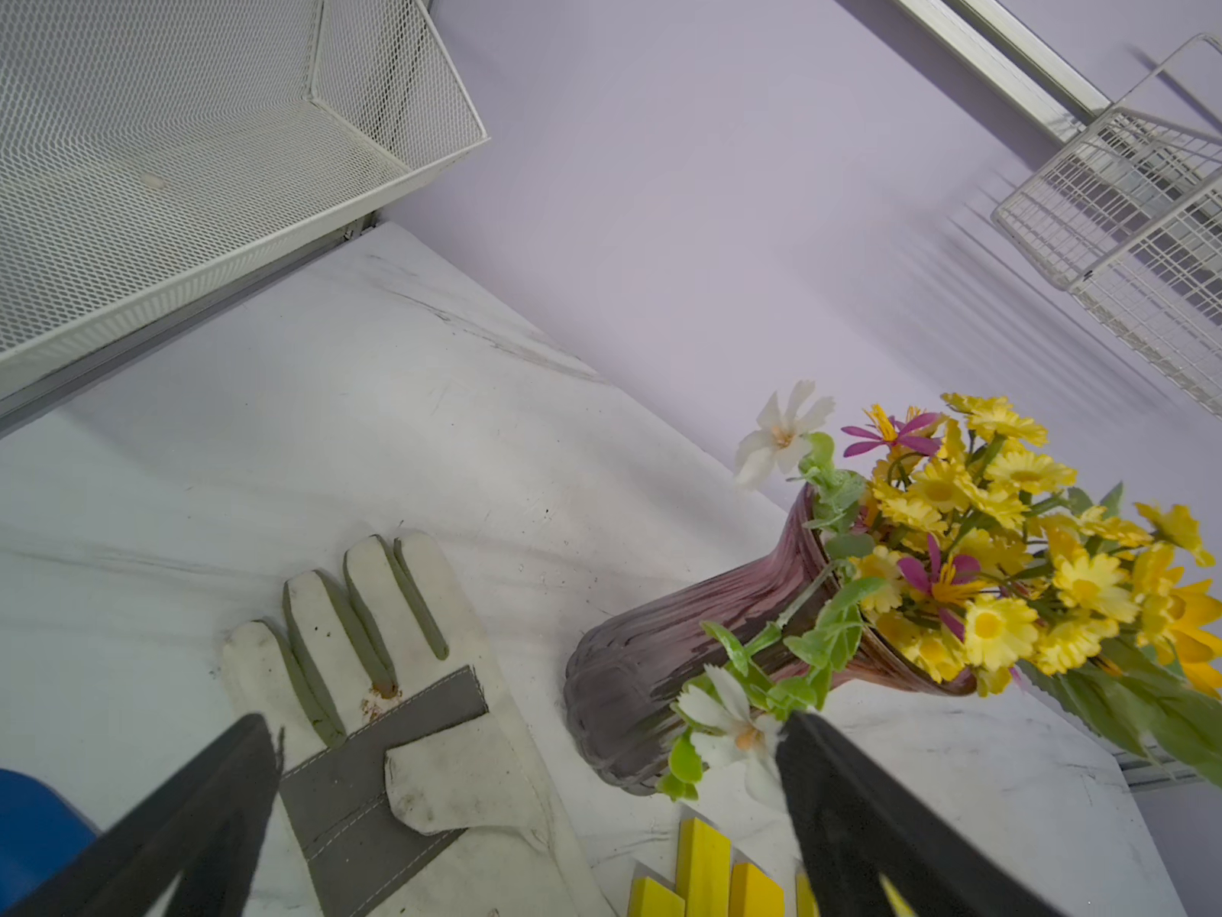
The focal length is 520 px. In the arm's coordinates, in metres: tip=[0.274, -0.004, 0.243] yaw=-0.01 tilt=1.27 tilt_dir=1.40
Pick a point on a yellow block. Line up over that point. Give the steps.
Yellow block: pixel (703, 864)
Where the gripper would land: (312, 887)
Offset right in the image ~ 0.233 m
Offset up in the image ~ 0.019 m
Image right, in the arm's axes = (cos(yaw), sin(yaw)) = (cos(-0.01), sin(-0.01)) = (1.000, -0.010)
Image up, in the arm's axes = (-sin(yaw), cos(yaw)) = (0.010, 1.000)
Move = offset right * image right + offset up * image up = 0.233 * (1.000, -0.010) + 0.019 * (0.010, 1.000) = (0.233, 0.017) m
Goal = tip + move = (0.274, -0.004) + (0.233, 0.017) = (0.507, 0.013) m
Length of the move = sqrt(0.233**2 + 0.017**2) = 0.234 m
Lined up to begin with (within 0.02 m)? 0.234 >= 0.02, so no
